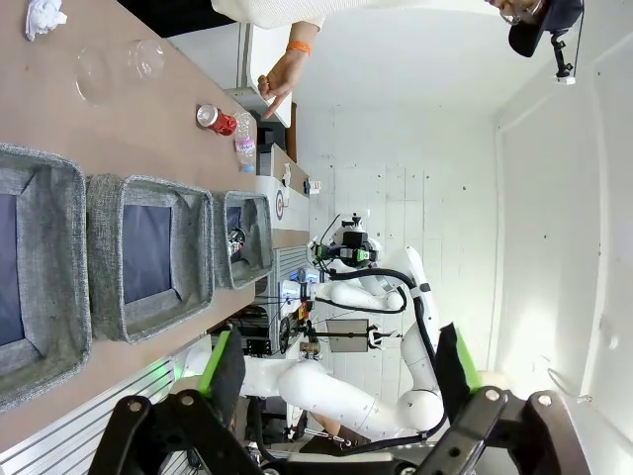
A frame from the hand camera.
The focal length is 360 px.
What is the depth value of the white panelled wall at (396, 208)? 11.8ft
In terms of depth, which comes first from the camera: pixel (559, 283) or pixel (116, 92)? pixel (116, 92)
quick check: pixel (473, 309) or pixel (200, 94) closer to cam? pixel (200, 94)
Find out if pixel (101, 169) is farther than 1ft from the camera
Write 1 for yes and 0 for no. 1
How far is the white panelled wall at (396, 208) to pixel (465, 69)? 5.1ft
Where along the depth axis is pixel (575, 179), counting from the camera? 6.6ft
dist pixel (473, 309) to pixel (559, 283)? 4.3ft
